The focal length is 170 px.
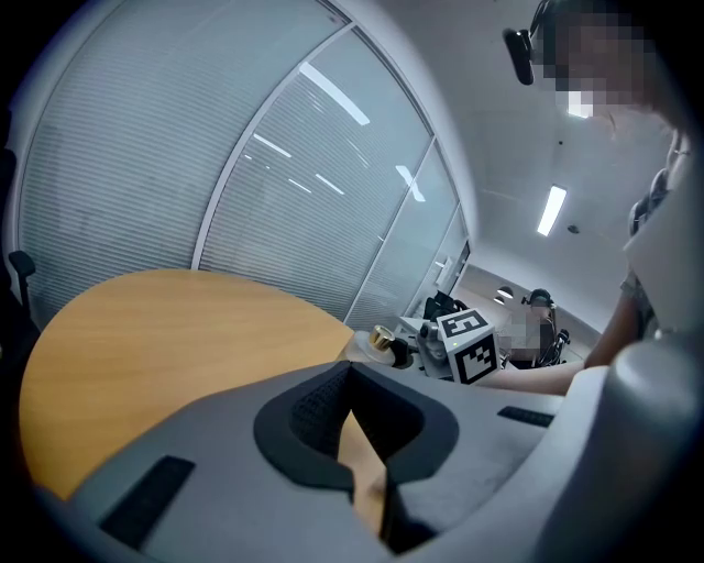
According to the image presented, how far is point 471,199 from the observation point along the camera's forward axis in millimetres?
2162

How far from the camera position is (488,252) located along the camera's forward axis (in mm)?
3208

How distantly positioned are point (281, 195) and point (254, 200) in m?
0.127

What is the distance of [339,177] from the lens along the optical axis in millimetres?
843

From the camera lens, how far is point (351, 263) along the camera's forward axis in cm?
118.7

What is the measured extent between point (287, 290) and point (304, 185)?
597 millimetres

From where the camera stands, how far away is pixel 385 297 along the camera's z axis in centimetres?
168.6

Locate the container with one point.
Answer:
(386, 338)

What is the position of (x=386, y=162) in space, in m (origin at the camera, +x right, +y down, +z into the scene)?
(0.232, -0.820, 0.979)

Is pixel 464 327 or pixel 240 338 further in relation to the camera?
pixel 240 338

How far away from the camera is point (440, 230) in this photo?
1.868 m

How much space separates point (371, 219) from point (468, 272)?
12.967 feet

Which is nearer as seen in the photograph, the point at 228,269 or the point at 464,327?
the point at 464,327

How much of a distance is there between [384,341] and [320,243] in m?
0.855

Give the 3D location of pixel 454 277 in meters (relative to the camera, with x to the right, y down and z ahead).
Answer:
(2.378, -0.101, 3.512)

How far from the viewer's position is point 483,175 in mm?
2099

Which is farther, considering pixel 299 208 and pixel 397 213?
pixel 397 213

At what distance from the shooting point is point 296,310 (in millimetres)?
708
